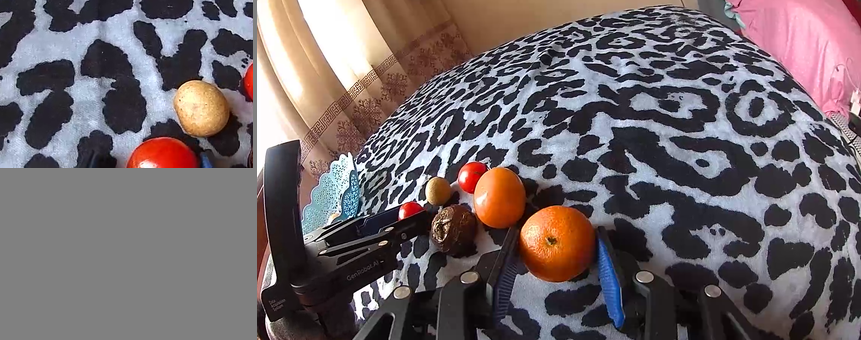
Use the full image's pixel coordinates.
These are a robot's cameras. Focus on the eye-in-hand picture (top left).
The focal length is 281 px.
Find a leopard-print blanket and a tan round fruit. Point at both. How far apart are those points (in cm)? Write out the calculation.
Leopard-print blanket: at (40, 26), depth ≈ 17.6 cm
Tan round fruit: at (200, 109), depth ≈ 12.5 cm
Gap across the image ≈ 10.9 cm
Depth gap = 17.6 - 12.5 = 5.1 cm
Distance = sqrt(gap across the image^2 + depth gap^2) = sqrt(10.9^2 + 5.1^2) = 12.0 cm
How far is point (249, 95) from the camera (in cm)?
15.2
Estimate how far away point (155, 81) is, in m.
0.15
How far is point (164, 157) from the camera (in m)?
0.11
